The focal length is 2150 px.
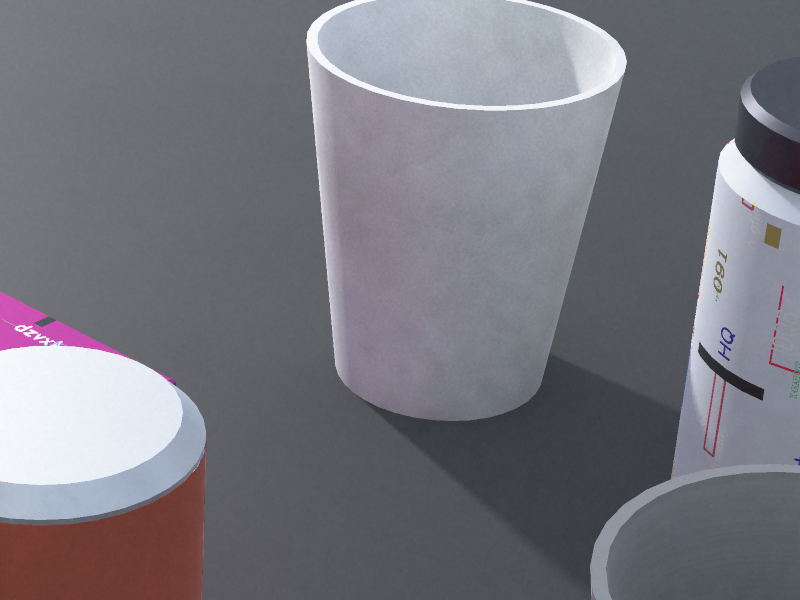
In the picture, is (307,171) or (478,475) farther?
(307,171)

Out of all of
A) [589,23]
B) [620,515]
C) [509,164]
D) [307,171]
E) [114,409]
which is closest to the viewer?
[114,409]

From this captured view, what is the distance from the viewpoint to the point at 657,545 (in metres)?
0.43

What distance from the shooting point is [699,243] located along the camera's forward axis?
0.74 m

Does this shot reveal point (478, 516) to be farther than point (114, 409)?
Yes

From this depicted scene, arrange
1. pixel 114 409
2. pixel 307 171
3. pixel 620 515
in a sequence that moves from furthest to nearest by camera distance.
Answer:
pixel 307 171 > pixel 620 515 > pixel 114 409

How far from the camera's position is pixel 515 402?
2.078 feet

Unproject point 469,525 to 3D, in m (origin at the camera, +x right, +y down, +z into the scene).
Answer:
(0.019, 0.061, 0.579)

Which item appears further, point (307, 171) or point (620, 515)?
point (307, 171)

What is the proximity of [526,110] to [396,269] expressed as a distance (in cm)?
6.2

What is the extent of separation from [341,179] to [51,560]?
268mm

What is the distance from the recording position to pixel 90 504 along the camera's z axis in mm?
343

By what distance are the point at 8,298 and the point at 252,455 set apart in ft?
0.37

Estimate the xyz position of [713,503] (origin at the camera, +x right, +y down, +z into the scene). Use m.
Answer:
(0.064, 0.041, 0.436)

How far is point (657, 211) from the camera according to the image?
2.501ft

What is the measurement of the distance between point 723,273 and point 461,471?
0.12 m

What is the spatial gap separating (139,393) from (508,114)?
22.2 centimetres

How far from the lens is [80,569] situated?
346 millimetres

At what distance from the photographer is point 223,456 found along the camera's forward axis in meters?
0.60

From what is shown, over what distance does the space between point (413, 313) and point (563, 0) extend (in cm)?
37.5

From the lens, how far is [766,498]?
1.441ft

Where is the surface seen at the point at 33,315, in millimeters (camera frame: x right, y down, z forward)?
(-87, 4, 508)

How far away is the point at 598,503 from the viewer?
593 millimetres
